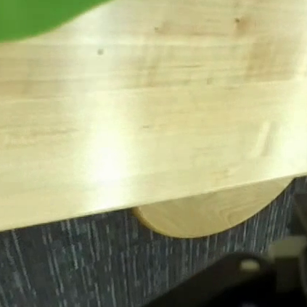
<question>What is the Euclidean distance between the surface at (x=146, y=152) and the surface at (x=155, y=266)? Reply in plain English.</question>
<answer>The vector from the surface at (x=146, y=152) to the surface at (x=155, y=266) has a length of 171.7 cm.</answer>
<question>depth from camera for the surface at (x=166, y=229)
Reply in plain English.</question>
<answer>In this image, the depth of the surface at (x=166, y=229) is roughly 79.4 cm.</answer>
<question>How far from the camera would you say the surface at (x=145, y=149) is? Reply in plain English.</question>
<answer>The distance between the lens and the surface at (x=145, y=149) is 27.5 cm.</answer>
<question>Which one is deeper in the image, the surface at (x=210, y=53) or the surface at (x=280, y=216)? Reply in plain English.</question>
<answer>Of the surface at (x=280, y=216) and the surface at (x=210, y=53), the more distant from the viewpoint is the surface at (x=280, y=216).</answer>
<question>For this image, is the surface at (x=146, y=152) less than 60 cm away from the camera? (Y/N)</question>
<answer>Y</answer>
